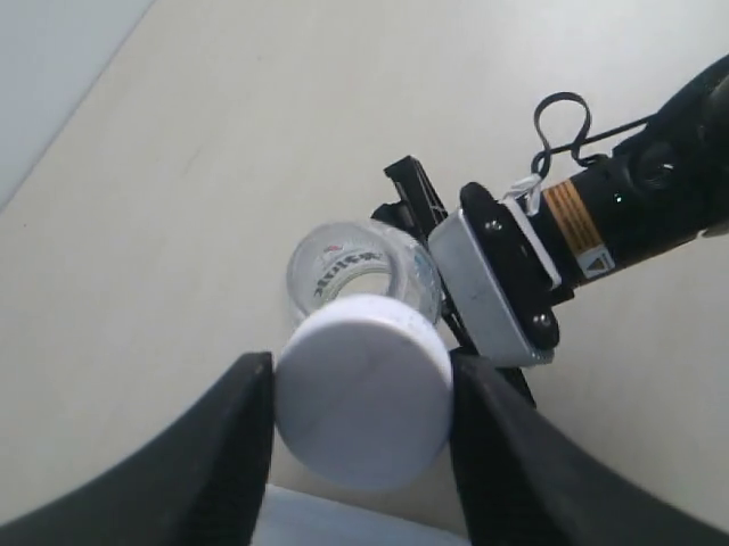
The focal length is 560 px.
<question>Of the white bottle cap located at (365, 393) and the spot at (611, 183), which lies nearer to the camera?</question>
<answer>The white bottle cap located at (365, 393).</answer>
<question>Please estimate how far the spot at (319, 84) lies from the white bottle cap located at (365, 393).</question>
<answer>About 45.6 centimeters.</answer>
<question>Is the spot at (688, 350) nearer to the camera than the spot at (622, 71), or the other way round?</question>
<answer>The spot at (688, 350).</answer>
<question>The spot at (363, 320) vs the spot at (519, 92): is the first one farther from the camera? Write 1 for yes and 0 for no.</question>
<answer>0</answer>
